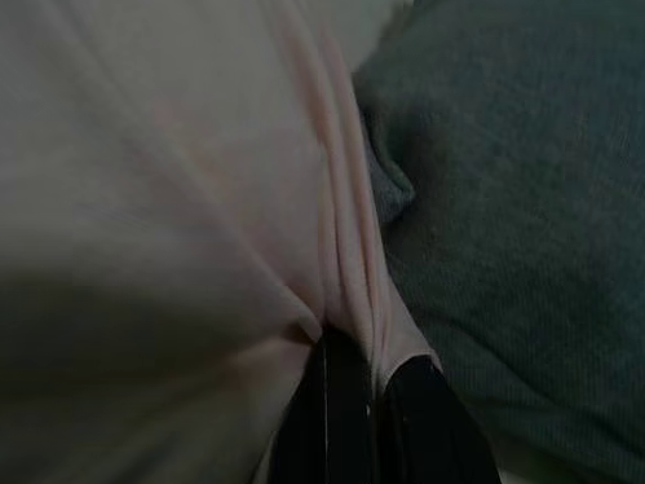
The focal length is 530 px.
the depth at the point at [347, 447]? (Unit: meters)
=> ~0.071 meters
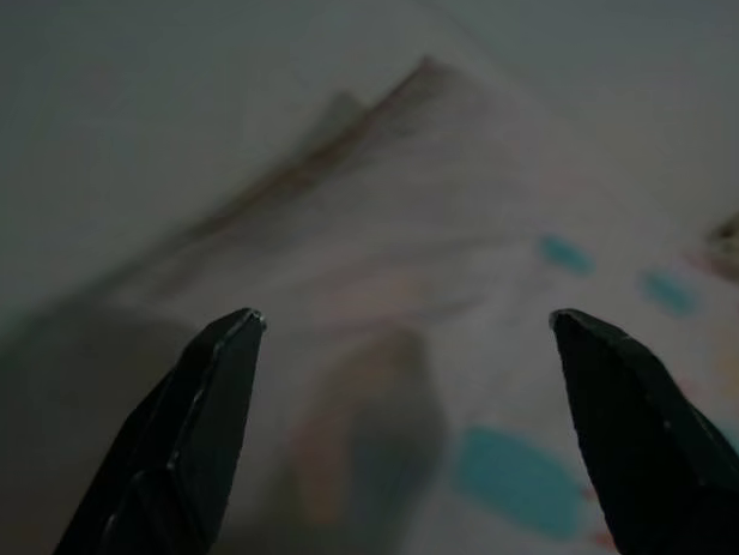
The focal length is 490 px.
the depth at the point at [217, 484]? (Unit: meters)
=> ~0.082 meters
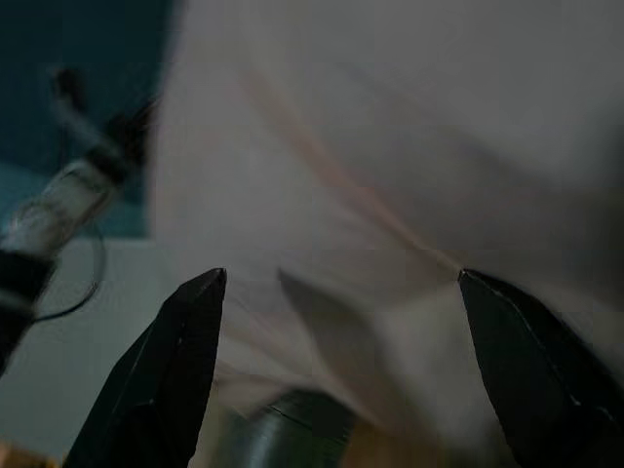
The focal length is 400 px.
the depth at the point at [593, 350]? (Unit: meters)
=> ~0.078 meters
